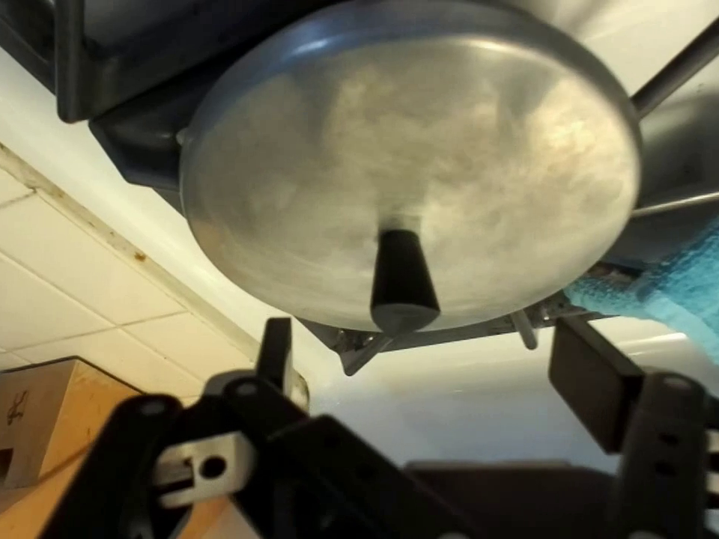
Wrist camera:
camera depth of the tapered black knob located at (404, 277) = 0.177 metres
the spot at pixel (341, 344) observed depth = 0.358 metres
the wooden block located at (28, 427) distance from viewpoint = 0.360 metres
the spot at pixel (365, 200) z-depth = 0.181 metres
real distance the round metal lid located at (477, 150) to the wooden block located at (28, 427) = 0.356 metres
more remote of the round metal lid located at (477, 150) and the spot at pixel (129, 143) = the spot at pixel (129, 143)
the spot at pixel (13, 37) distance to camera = 0.181 metres
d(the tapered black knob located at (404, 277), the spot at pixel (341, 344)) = 0.188 metres
